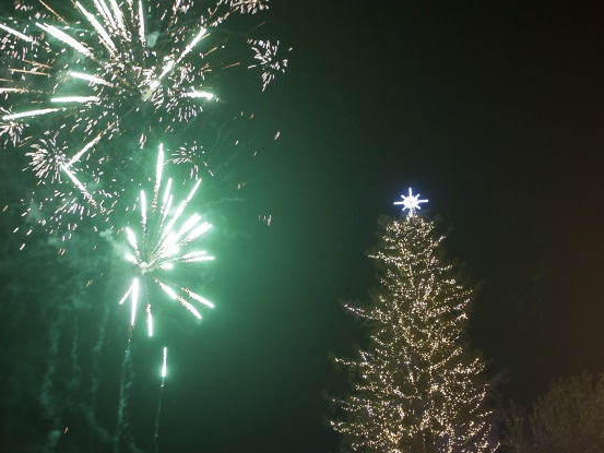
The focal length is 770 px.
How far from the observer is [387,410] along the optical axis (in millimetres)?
27802

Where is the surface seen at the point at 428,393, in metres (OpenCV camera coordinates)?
(4.74, 6.22, 27.88)

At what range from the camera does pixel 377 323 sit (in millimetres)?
30194

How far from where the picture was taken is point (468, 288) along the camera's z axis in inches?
1168

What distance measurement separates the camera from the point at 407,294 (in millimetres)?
29317

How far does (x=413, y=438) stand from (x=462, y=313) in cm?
512

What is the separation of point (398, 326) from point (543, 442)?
7.07m

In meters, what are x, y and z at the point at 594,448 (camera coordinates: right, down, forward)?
(10.57, 8.00, 26.47)

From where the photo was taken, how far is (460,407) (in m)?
27.5

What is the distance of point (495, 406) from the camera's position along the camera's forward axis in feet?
94.2

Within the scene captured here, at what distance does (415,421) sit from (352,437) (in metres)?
2.66

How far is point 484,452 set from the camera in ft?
87.6

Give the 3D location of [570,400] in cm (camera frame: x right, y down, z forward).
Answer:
(1034, 667, 2836)

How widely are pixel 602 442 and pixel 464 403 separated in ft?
16.6

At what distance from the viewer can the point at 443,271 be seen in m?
29.6

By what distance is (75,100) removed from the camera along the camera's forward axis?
17579 mm
